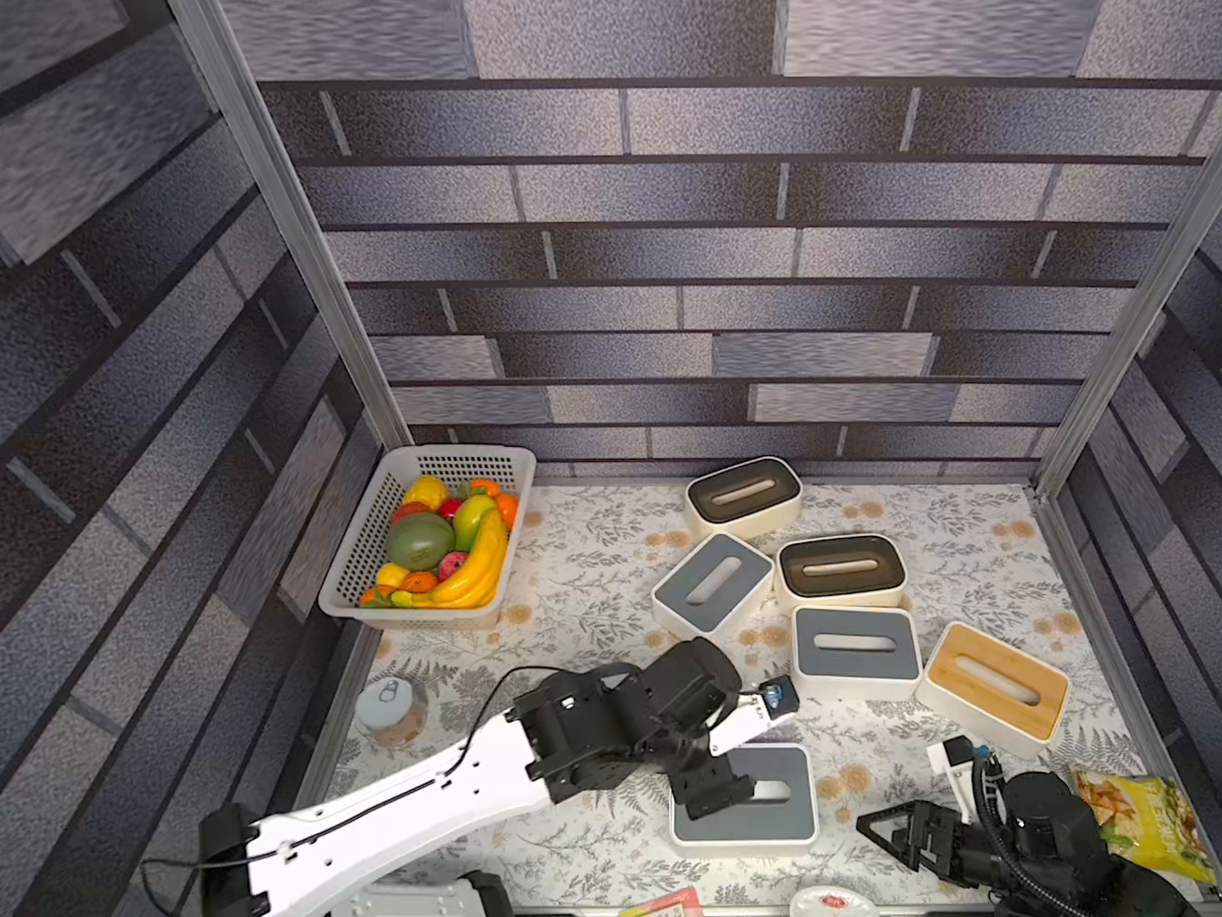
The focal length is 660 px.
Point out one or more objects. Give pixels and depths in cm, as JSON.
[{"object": "yellow-green toy pear", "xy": [470, 511], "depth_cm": 107.6}, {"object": "white plastic fruit basket", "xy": [429, 539], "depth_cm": 104.1}, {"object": "green toy mango", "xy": [420, 541], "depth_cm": 103.0}, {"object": "yellow toy banana bunch", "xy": [472, 586], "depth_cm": 97.6}, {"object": "orange toy fruit", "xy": [507, 504], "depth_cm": 111.2}]
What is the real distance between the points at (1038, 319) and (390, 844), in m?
1.094
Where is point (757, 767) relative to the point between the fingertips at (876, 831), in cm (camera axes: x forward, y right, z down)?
8.4, -12.8, -4.3
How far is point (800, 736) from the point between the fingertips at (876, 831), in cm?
19.6
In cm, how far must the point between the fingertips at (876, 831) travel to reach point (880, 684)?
21.9
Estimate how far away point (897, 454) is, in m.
1.245
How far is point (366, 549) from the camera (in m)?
1.045
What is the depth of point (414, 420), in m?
1.161
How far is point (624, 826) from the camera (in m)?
0.844
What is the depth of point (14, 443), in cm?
52.2
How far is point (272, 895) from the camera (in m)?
0.395
